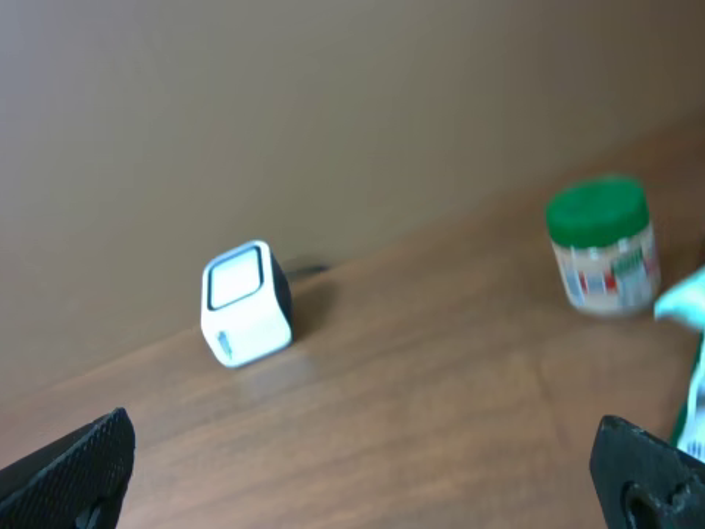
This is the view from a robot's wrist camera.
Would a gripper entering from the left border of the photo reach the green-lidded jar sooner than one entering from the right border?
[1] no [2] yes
1
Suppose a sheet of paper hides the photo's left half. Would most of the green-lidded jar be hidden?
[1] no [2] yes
1
